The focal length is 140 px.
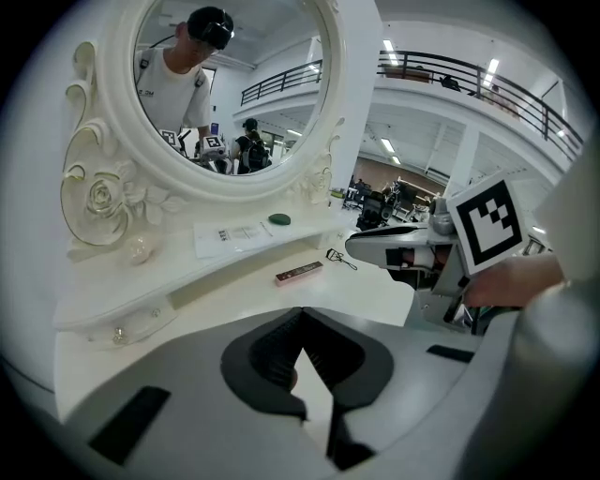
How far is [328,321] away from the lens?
0.082m

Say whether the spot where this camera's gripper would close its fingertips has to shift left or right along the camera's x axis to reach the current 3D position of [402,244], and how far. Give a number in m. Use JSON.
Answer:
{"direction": "right", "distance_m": 0.095}

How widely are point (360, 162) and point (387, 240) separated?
5.645 metres

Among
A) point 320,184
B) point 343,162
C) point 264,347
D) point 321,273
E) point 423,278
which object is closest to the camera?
point 264,347

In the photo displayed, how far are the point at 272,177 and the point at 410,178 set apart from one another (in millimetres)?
5943

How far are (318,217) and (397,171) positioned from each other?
5.633m

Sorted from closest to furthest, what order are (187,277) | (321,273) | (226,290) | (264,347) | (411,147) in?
(264,347) < (187,277) < (226,290) < (321,273) < (411,147)

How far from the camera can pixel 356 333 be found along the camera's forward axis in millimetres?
66

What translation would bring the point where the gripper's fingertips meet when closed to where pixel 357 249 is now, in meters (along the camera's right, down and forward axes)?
(0.062, -0.040, 0.056)

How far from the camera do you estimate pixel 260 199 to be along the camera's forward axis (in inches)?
12.47

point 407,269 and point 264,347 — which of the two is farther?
point 407,269

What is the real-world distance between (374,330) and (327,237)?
1.248 ft

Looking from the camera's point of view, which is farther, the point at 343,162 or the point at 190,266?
the point at 343,162

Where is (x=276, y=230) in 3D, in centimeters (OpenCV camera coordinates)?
(-5.3, -1.9, 30.2)

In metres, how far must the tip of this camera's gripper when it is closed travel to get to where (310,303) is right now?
0.178

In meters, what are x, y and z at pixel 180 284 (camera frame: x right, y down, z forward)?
(-0.156, 0.059, 0.147)

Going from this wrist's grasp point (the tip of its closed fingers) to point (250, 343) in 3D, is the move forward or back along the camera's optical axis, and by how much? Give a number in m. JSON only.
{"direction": "back", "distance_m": 0.053}

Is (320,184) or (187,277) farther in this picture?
(320,184)

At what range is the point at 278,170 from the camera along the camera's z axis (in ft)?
1.078

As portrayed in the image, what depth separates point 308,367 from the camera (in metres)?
0.165

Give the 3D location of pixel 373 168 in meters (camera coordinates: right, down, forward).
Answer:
(2.648, -2.571, 4.484)

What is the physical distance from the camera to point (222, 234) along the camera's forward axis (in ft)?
0.793

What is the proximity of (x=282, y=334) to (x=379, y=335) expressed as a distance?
0.182 feet

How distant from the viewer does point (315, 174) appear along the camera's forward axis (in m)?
0.418

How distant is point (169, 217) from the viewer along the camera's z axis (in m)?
0.196

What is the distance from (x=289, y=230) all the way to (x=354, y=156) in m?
0.598

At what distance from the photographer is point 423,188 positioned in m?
3.986
